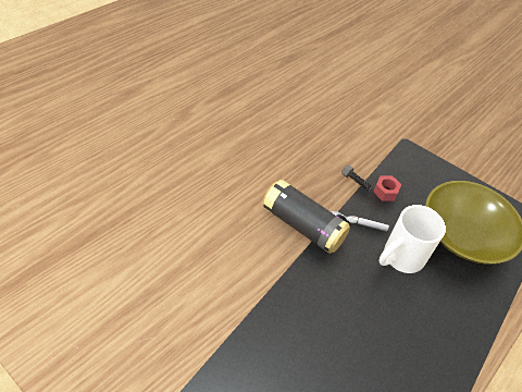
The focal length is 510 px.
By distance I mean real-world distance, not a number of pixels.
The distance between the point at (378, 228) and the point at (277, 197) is 17.2 centimeters.
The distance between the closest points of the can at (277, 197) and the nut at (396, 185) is 10.8 centimeters.
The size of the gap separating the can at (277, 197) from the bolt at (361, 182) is 10.3 centimeters.
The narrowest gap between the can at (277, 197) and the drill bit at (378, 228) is 1.4 centimeters.
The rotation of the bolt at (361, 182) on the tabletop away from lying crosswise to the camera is 47°.
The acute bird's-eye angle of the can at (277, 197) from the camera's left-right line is 39°.
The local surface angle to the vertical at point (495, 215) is 51°.
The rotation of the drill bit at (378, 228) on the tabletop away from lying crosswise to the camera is 15°.
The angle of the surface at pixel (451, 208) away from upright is 58°.
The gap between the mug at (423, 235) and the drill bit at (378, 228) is 1.2 centimeters.
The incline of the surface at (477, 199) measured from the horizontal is 41°.
